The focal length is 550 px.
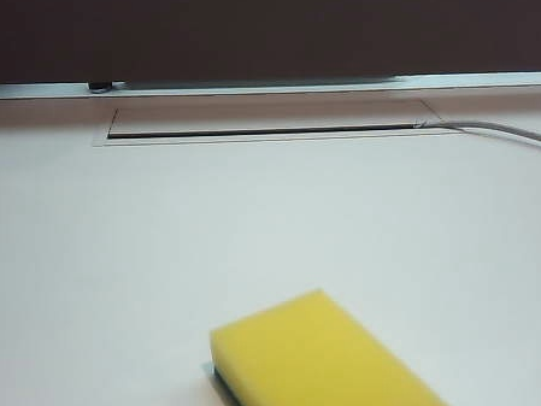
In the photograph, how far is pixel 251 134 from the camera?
1.968ft

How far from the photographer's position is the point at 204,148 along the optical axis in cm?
56.6

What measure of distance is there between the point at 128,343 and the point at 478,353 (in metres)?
0.204

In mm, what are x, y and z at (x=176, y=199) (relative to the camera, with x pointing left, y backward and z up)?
(81, -472, 3)

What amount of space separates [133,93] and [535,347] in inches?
21.88

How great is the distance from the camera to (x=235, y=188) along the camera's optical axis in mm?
491

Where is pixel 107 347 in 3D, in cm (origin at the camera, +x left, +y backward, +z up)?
(9.5, -31.6, -8.4)

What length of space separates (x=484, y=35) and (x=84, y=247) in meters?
0.551

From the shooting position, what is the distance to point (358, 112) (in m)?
0.663

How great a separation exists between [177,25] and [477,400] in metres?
0.528

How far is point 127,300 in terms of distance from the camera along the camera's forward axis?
13.89 inches

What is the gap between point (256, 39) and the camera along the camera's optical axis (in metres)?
0.668

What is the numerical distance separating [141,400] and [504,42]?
63.1 centimetres

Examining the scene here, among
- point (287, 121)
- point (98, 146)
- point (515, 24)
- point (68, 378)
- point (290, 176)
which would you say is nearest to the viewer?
point (68, 378)

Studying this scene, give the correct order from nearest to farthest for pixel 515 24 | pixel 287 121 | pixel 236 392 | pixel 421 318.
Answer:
1. pixel 236 392
2. pixel 421 318
3. pixel 287 121
4. pixel 515 24

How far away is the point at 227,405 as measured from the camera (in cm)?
27.9

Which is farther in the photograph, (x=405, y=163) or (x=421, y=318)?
(x=405, y=163)

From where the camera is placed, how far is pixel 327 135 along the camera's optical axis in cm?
59.8

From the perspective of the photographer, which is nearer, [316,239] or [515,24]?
[316,239]

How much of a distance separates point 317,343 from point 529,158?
0.379m

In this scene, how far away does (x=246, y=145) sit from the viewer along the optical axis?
57.6 cm

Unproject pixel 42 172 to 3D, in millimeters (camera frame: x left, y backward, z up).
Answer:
(212, -516, 28)

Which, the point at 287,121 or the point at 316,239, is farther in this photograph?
the point at 287,121
